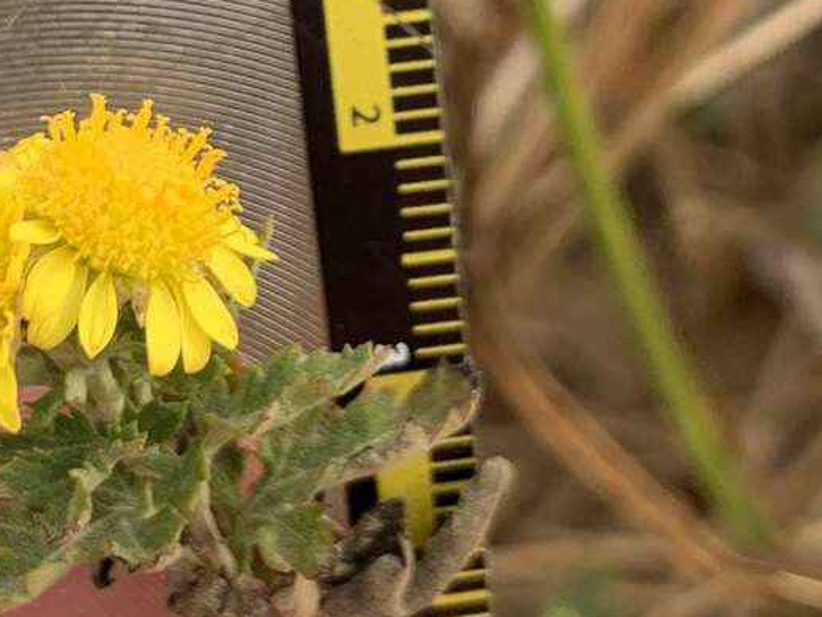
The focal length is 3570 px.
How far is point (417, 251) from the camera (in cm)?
15.8
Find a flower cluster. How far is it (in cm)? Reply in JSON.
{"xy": [60, 265], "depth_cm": 13.6}
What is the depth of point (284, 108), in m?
0.158
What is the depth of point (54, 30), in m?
0.158
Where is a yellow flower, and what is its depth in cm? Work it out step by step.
Location: (131, 235)
Endpoints: (48, 123), (216, 346)
Apparent size = √((216 − 48)² + (346 − 123)²) = 279 px
Real size ≈ 1.1 cm
Distance = focal length × real size / apparent size = 3570 × 1.1 / 279 = 14.1 cm
